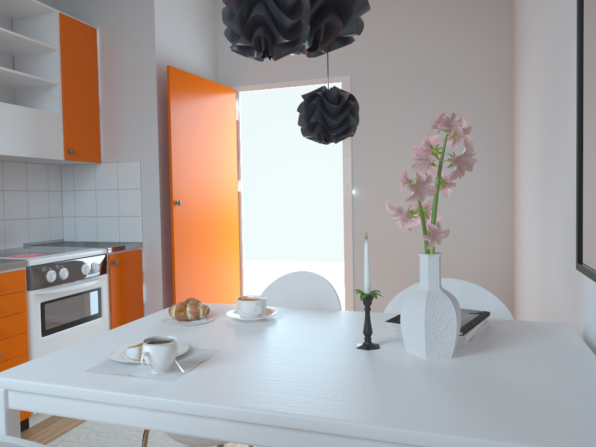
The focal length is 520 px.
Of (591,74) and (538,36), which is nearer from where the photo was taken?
(591,74)

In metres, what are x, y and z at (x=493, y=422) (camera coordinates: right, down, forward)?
(0.35, 0.34, 0.86)

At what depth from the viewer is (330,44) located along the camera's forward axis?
128cm

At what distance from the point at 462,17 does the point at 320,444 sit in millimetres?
3495

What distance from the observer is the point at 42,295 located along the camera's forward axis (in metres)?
2.68

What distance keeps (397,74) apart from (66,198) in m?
2.57

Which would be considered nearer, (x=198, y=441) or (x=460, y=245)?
(x=198, y=441)

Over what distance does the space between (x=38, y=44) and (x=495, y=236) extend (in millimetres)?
3227

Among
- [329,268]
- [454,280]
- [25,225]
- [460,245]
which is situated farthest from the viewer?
[329,268]

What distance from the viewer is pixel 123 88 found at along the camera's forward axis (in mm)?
3511

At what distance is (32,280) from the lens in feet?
8.58

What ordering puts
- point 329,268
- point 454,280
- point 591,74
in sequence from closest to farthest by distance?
point 591,74
point 454,280
point 329,268

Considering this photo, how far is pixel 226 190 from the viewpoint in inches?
159

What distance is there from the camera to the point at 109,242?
3.55m

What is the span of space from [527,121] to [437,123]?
5.77ft

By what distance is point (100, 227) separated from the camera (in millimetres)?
3616

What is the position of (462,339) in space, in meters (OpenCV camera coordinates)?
(0.45, 0.30, 1.28)

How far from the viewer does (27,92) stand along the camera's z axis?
10.8 ft

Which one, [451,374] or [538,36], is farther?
[538,36]

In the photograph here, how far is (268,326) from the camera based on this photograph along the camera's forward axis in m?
1.52

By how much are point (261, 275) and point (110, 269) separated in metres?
11.8

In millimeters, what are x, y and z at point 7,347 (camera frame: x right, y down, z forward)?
(-1317, 619, 2468)

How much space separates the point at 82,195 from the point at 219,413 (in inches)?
120
